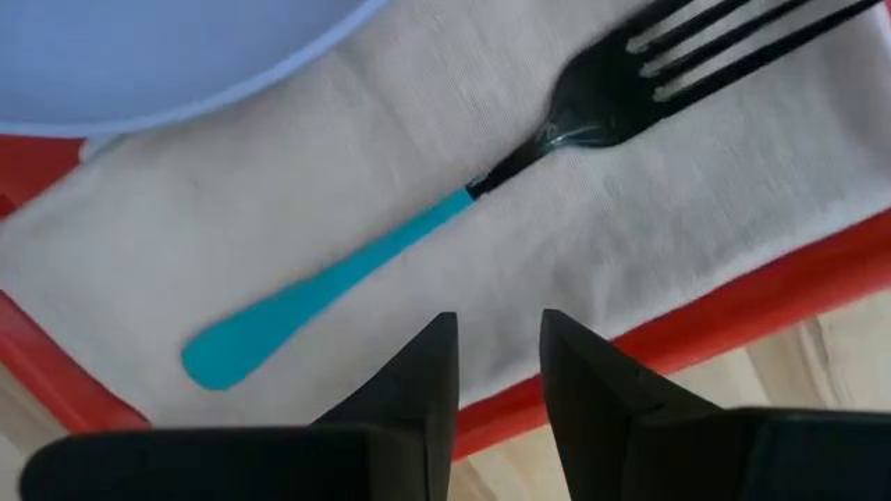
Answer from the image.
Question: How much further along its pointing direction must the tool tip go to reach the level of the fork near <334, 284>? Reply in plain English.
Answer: Estimated 2.8 centimeters.

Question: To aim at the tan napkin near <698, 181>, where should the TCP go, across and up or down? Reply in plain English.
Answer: Approximately 5.4 centimeters right and 3.2 centimeters up.

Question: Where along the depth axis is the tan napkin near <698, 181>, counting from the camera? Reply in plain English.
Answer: Roughly 11.8 centimeters.

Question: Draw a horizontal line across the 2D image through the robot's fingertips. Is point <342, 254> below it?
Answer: No.

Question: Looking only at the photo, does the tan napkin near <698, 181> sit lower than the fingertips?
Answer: No.

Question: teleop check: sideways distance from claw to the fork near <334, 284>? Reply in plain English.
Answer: Around 4.6 centimeters left.

